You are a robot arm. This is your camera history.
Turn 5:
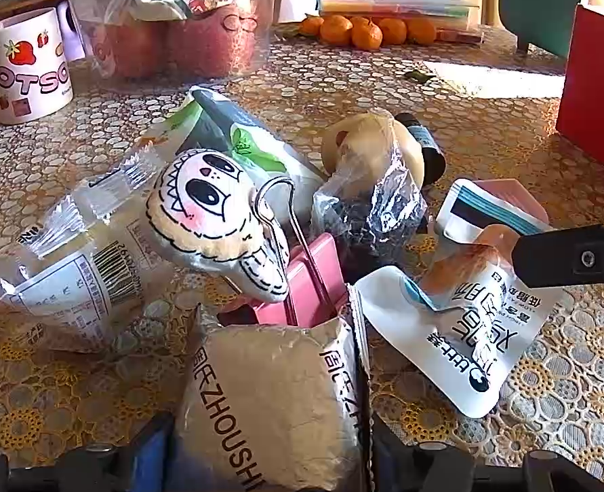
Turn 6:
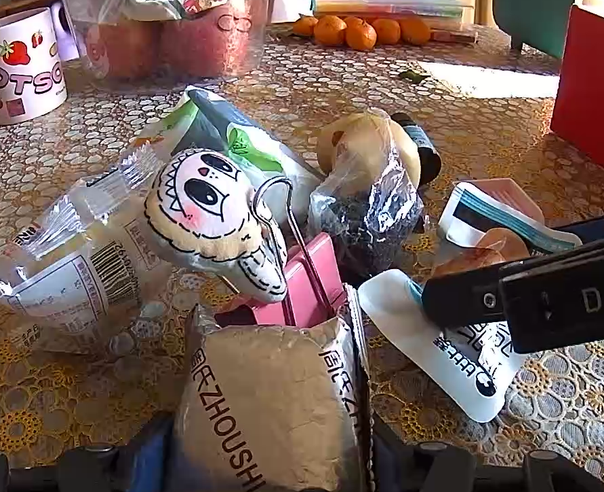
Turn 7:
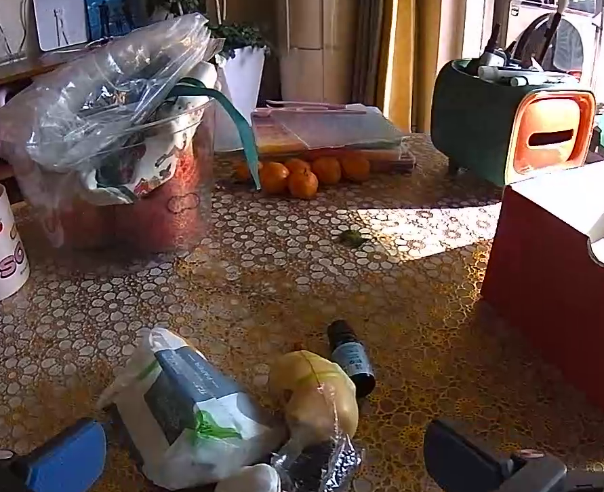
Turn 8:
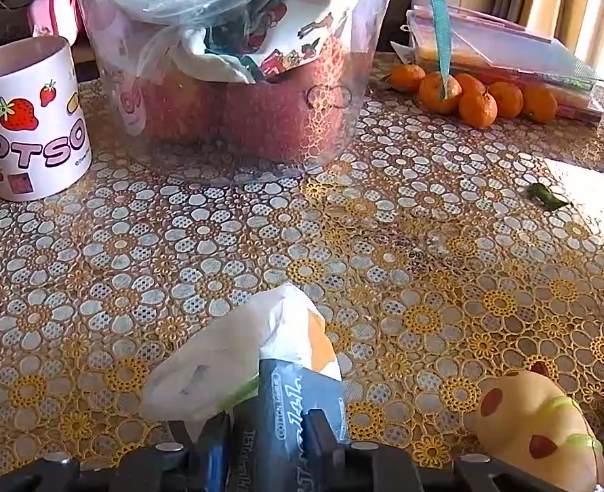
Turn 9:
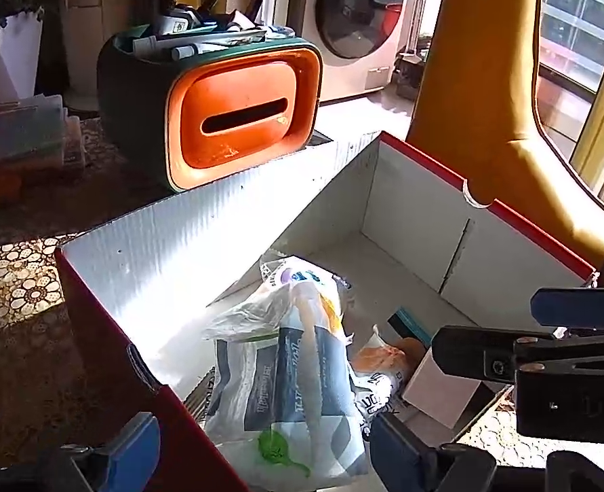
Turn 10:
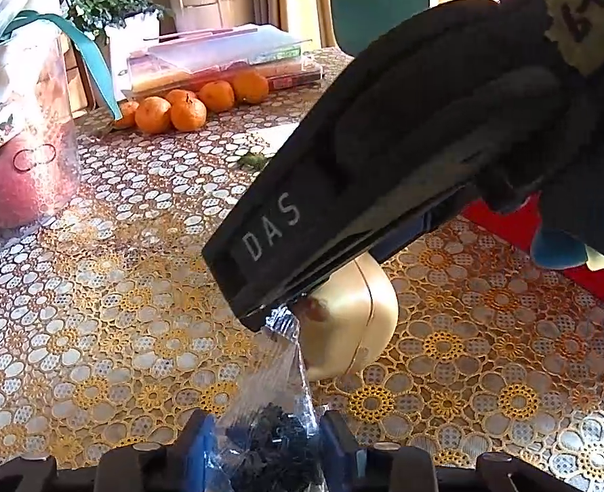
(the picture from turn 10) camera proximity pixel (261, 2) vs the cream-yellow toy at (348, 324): cream-yellow toy at (348, 324)
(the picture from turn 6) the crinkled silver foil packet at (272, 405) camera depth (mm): 121
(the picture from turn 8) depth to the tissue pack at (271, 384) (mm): 123
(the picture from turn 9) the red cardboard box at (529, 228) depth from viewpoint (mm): 337
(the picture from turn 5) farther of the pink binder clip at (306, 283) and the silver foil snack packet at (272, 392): pink binder clip
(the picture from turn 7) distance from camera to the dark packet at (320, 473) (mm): 247
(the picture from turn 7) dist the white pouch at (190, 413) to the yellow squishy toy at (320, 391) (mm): 74
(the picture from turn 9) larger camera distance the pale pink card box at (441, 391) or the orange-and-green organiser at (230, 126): orange-and-green organiser
